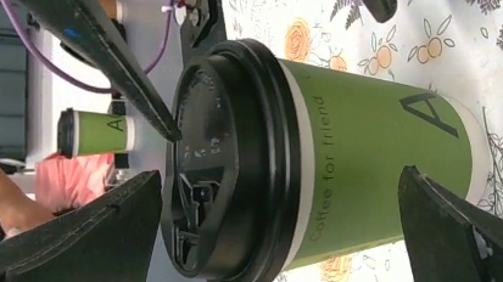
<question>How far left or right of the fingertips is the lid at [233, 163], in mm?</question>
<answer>left: 14 mm</answer>
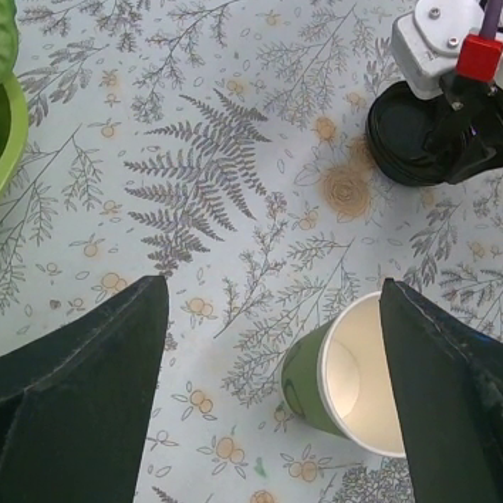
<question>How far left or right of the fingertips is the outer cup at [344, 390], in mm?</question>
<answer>right: 48 mm</answer>
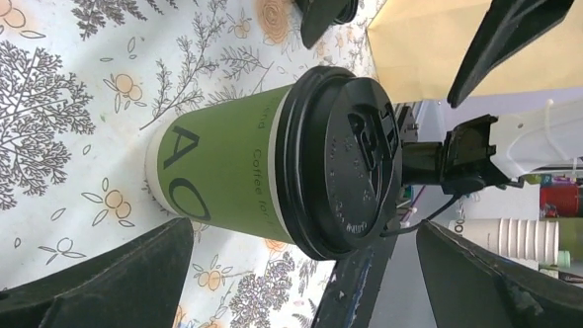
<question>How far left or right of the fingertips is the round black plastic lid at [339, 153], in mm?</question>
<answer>right: 13 mm</answer>
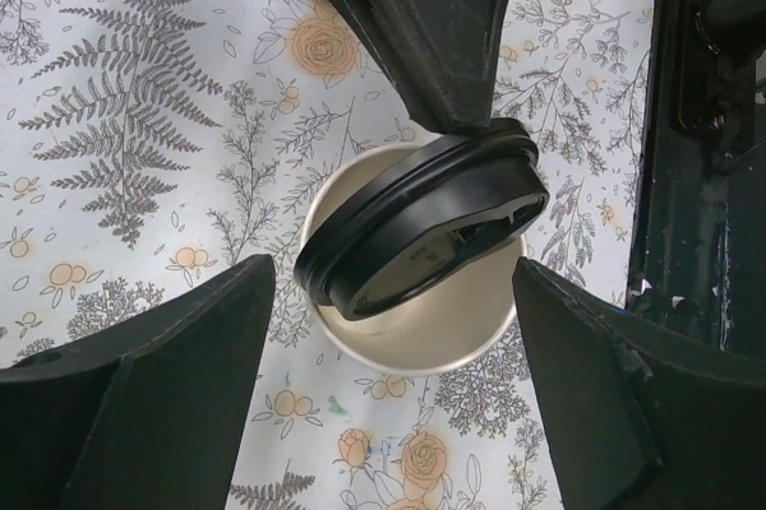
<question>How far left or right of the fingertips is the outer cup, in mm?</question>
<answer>right: 20 mm</answer>
